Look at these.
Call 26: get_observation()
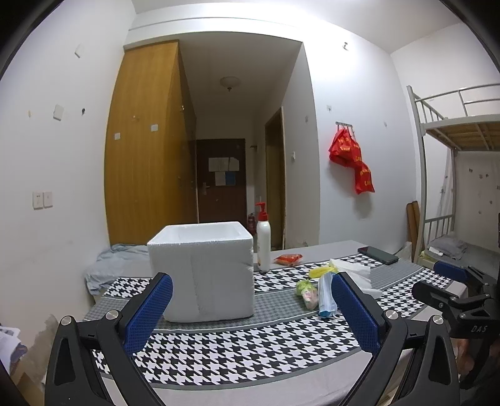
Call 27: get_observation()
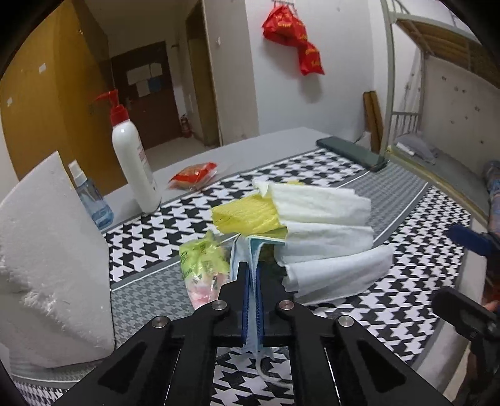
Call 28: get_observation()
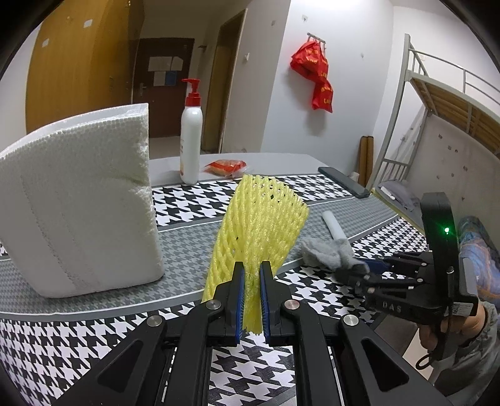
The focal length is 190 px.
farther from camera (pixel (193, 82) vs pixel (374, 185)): pixel (374, 185)
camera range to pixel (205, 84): 2.38 metres
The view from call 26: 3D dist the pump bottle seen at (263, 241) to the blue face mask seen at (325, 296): 0.25 metres
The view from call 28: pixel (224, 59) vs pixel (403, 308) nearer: pixel (403, 308)
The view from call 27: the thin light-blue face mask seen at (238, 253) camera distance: 0.13 metres
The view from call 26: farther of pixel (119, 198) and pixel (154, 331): pixel (119, 198)
